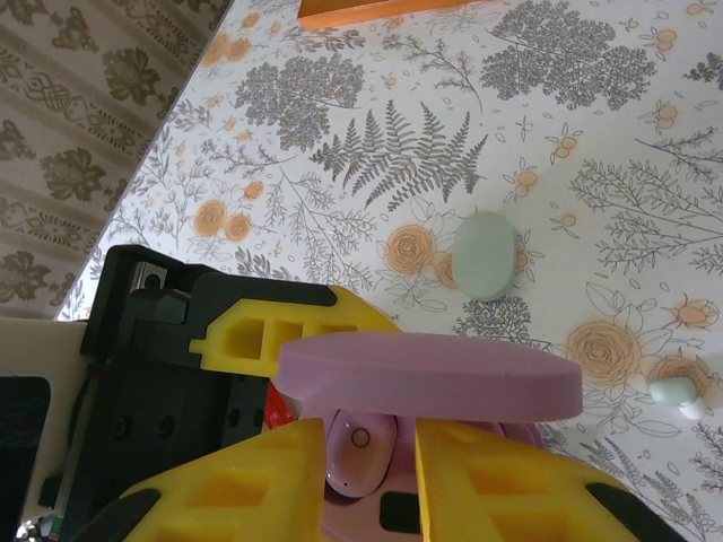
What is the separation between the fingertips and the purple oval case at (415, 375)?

Approx. 1.2 in

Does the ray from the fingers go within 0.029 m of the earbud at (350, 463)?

Yes

